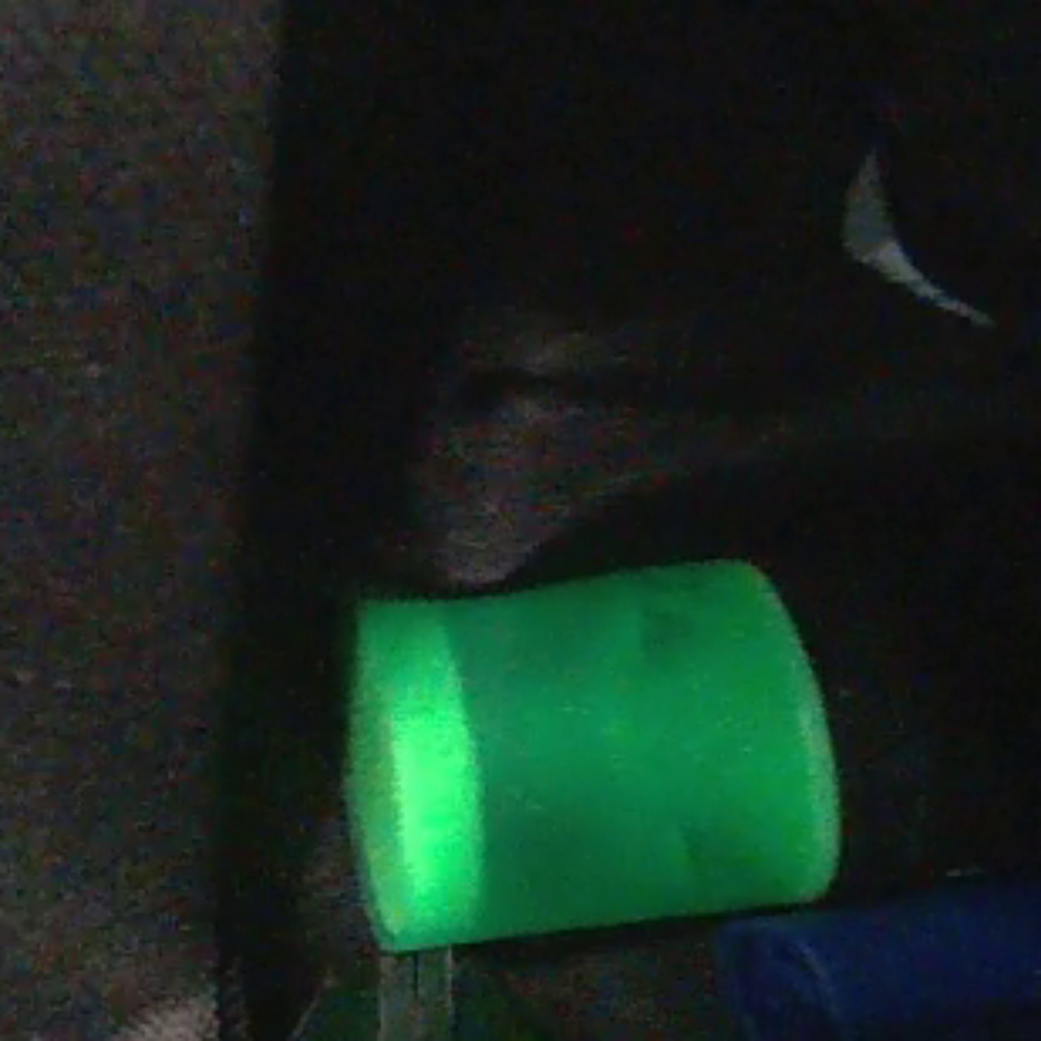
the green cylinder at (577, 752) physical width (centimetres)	2.6
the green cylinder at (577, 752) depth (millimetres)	101
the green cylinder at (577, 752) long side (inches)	1.5
